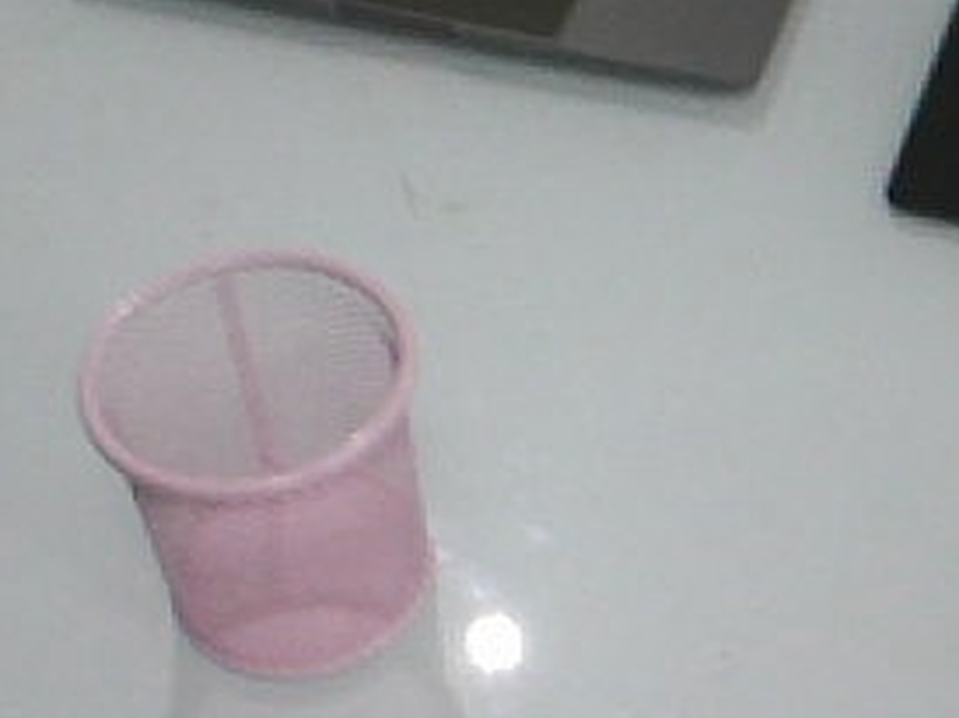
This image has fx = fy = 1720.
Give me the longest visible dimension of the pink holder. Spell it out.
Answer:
One hundred twenty-three millimetres
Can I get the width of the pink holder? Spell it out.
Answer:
Seventy-nine millimetres
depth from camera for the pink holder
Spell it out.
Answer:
Five hundred twenty millimetres
